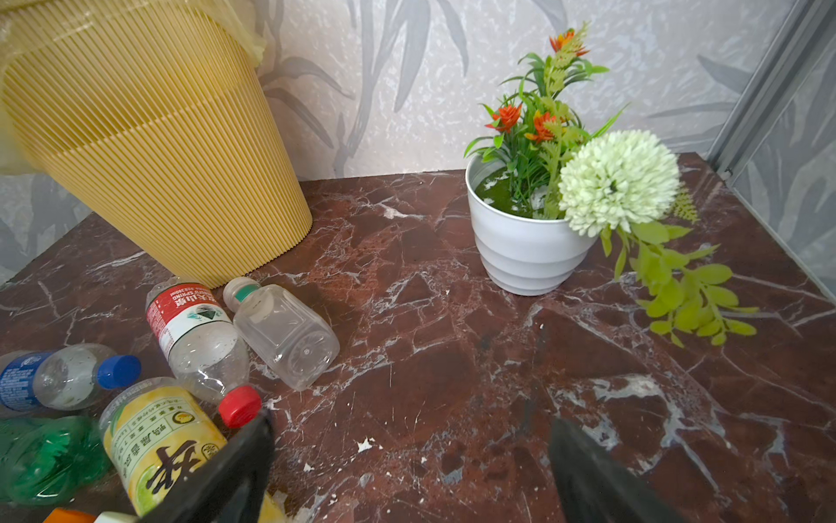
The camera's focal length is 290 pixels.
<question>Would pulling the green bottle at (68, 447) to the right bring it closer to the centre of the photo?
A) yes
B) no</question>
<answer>A</answer>
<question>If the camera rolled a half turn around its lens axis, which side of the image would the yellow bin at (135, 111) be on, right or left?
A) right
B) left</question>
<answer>A</answer>
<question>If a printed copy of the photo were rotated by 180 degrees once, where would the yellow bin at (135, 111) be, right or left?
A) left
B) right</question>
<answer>B</answer>
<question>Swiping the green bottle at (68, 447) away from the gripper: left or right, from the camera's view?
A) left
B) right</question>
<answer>A</answer>
